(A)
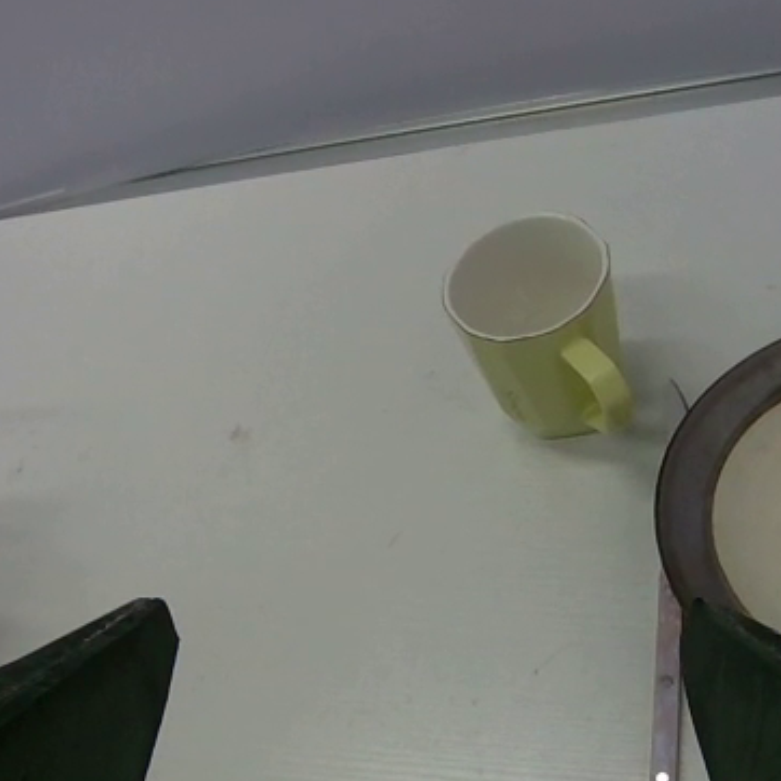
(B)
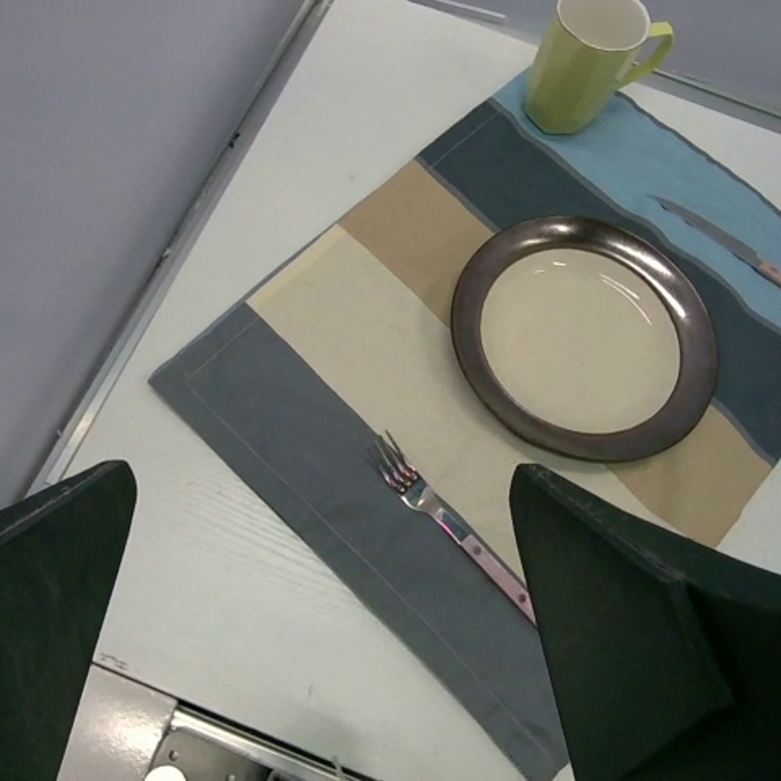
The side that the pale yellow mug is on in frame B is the right.
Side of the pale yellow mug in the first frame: right.
